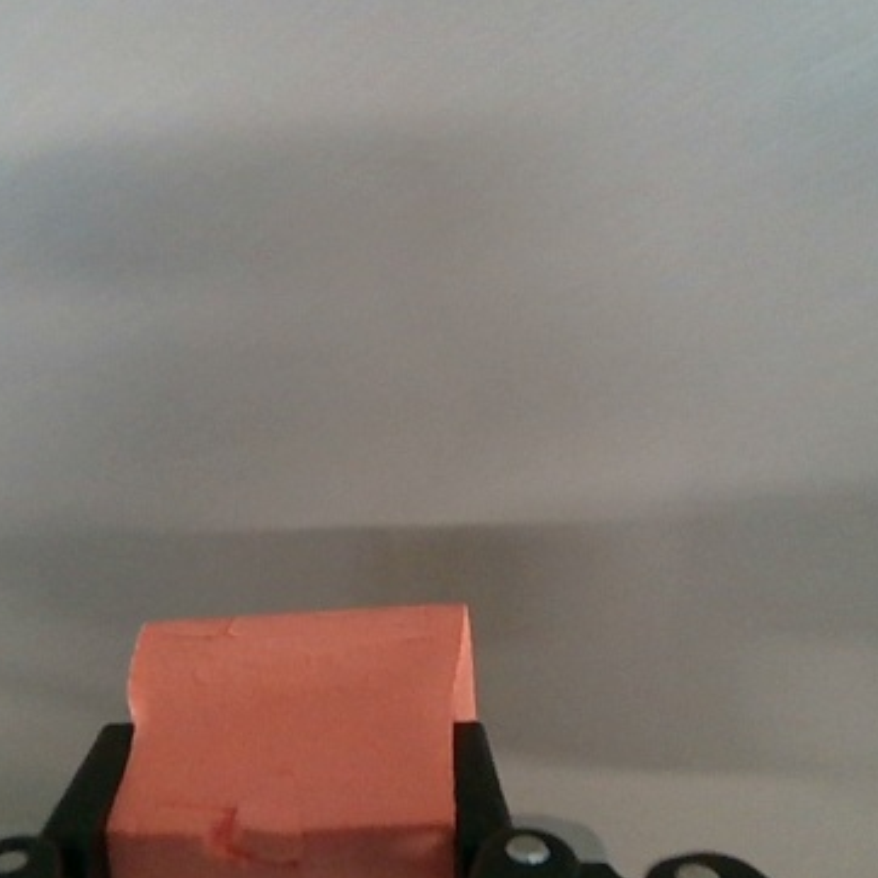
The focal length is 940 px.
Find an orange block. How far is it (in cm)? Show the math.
Pixel: (282, 823)
Edge pixels: (115, 805), (452, 805)
Size in the image = 452 - 115 = 337 px
Actual size: about 4.7 cm
Distance = focal length * actual size / size in the image = 940 * 4.7 / 337 = 13.1 cm
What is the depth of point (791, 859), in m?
0.241
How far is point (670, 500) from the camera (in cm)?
21.7
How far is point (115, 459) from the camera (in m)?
0.238
